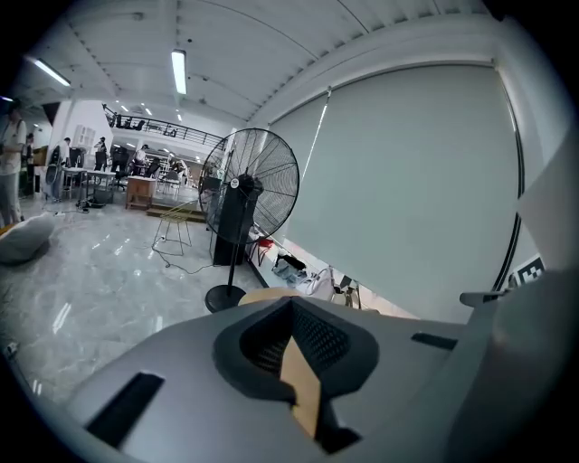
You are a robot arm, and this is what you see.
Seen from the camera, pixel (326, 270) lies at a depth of 101 cm.
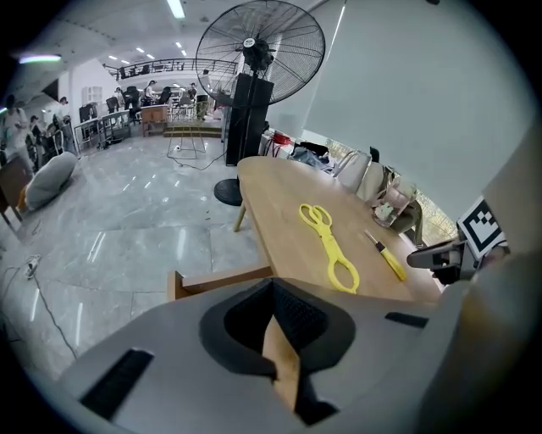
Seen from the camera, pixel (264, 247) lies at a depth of 21 cm.
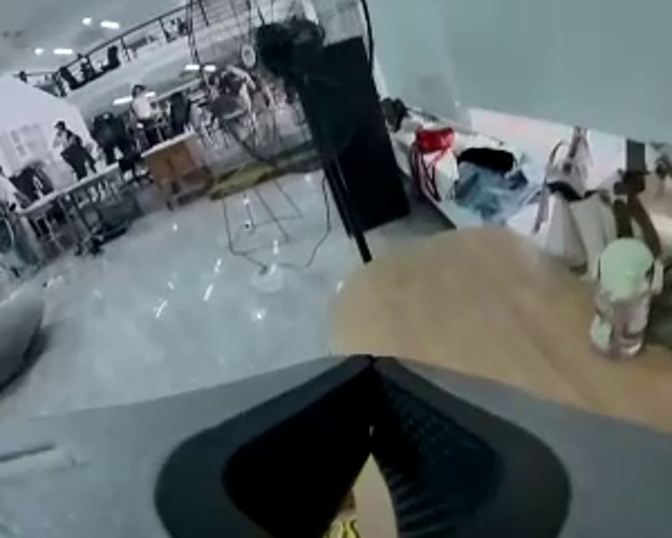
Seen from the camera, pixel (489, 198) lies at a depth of 94 cm.
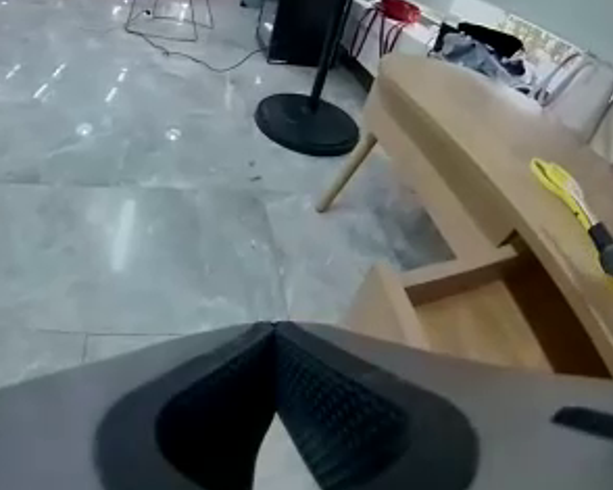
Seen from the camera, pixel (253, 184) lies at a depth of 90 cm.
